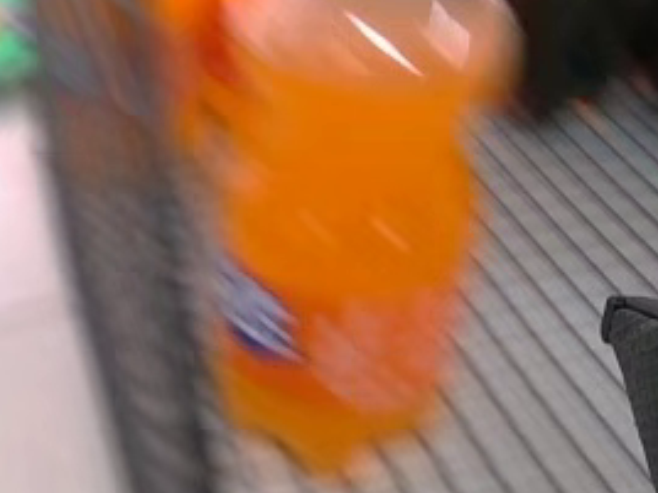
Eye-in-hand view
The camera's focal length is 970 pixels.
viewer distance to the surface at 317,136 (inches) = 8.1
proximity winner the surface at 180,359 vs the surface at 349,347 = surface at 180,359
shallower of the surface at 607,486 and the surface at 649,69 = surface at 607,486
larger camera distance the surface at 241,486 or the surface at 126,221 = surface at 241,486
